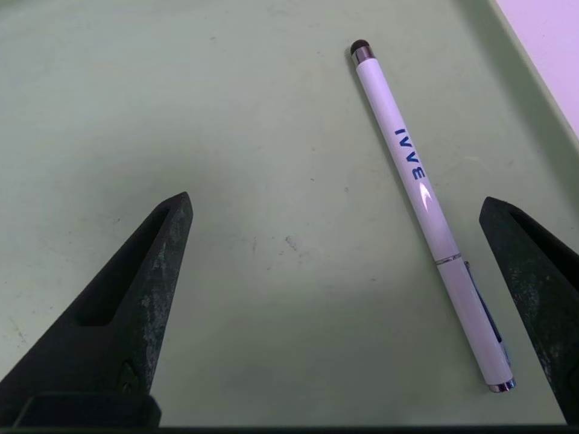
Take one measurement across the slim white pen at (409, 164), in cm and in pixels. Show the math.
Actual size ~ 13.9 cm
Opposite edges: (357, 41), (506, 390)
Apparent size = sqrt((506 - 357)**2 + (390 - 41)**2) = 379 px
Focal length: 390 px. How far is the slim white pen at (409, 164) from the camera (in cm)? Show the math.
Distance from the camera = focal length * actual size / apparent size = 390 * 13.9 / 379 = 14.3 cm
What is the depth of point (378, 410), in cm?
13.8
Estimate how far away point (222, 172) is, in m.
0.16
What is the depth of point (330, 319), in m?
0.14
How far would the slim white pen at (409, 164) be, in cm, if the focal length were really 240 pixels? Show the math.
Distance from the camera = focal length * actual size / apparent size = 240 * 13.9 / 379 = 8.8 cm
